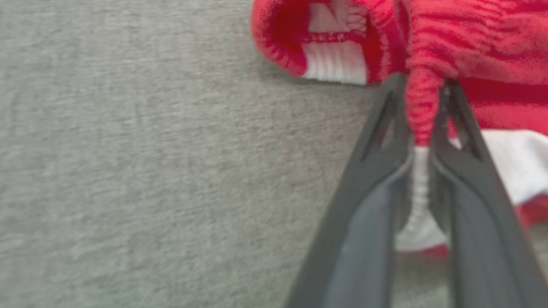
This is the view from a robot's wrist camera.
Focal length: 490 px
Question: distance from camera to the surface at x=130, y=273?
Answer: 0.12 m

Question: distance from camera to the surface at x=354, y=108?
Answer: 0.14 m

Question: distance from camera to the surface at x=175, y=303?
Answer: 0.11 m

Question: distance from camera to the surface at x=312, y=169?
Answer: 0.13 m

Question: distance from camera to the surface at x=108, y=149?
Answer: 0.13 m

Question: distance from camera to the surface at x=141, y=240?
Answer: 0.12 m

